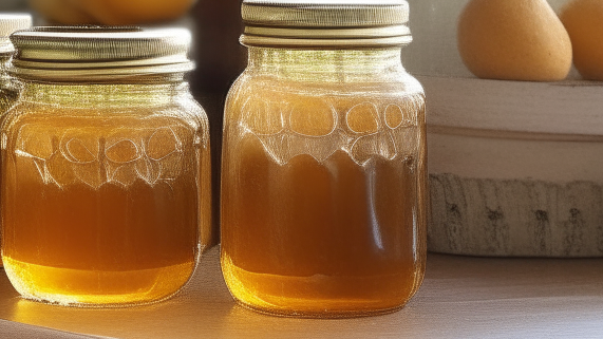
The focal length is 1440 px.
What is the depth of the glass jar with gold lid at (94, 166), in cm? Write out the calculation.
Endpoints: (106, 27), (106, 304)
True size ≈ 14.6 cm
Size in pixels = 304 − 27 = 277 px
Depth = focal length × true size / size in pixels = 1440 × 14.6 / 277 = 75.9 cm
